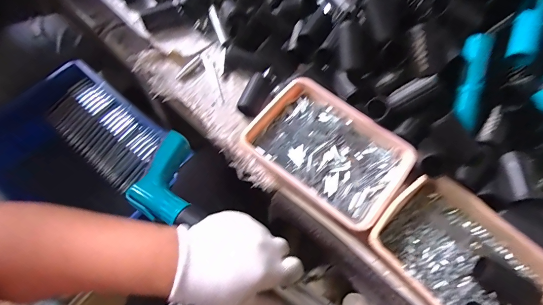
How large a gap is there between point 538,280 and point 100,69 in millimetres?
982

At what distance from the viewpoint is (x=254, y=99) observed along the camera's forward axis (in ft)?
1.510

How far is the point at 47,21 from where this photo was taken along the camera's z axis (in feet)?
2.400

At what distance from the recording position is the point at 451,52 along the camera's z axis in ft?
1.303

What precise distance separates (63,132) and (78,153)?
62 mm

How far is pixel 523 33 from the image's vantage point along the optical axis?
15.85 inches

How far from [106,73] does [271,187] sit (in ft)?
2.270

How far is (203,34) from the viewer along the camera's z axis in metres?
0.537

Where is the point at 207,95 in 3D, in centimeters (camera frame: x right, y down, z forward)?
(-10.1, -9.0, 49.4)

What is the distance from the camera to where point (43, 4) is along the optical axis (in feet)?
2.551

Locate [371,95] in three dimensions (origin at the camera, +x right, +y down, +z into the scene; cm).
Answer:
(13.5, -7.8, 42.7)

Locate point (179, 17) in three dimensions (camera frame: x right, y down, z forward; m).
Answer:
(-0.156, -0.229, 0.537)

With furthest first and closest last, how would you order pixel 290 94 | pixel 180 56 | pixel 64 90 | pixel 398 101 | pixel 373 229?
pixel 64 90 → pixel 180 56 → pixel 290 94 → pixel 398 101 → pixel 373 229

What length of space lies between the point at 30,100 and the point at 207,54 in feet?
1.538

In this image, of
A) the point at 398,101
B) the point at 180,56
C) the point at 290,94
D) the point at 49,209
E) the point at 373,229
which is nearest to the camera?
the point at 49,209

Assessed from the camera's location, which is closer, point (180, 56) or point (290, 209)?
point (290, 209)

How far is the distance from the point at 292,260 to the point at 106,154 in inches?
23.84

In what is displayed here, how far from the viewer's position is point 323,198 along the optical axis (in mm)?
412

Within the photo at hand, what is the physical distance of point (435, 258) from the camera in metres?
0.389

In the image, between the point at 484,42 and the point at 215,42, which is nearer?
the point at 484,42

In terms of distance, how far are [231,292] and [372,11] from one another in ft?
1.235

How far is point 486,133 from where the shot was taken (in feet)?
1.332

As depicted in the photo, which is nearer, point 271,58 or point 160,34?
point 271,58
